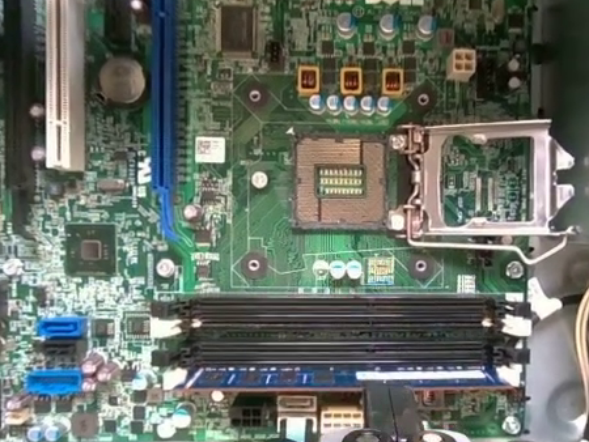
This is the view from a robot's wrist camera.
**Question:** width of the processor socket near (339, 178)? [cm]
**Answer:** approx. 4.0 cm

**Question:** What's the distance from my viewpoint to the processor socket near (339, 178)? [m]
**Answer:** approx. 0.232 m

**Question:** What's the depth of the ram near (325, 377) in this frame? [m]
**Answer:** approx. 0.219 m

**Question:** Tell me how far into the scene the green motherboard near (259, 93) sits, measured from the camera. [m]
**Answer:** approx. 0.231 m

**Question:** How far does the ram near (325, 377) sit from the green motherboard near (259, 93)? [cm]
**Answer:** approx. 12.8 cm

